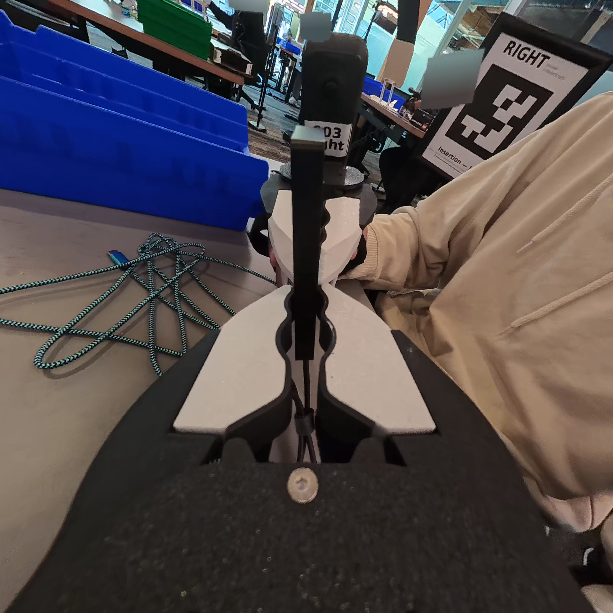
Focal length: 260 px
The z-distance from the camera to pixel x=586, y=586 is 21.9 cm.
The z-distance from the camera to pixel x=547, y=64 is 53.2 cm.
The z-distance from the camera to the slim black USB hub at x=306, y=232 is 9.5 cm.
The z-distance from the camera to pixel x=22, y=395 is 15.5 cm.
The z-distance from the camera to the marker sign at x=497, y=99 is 60.0 cm.
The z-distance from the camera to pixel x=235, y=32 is 279.9 cm.
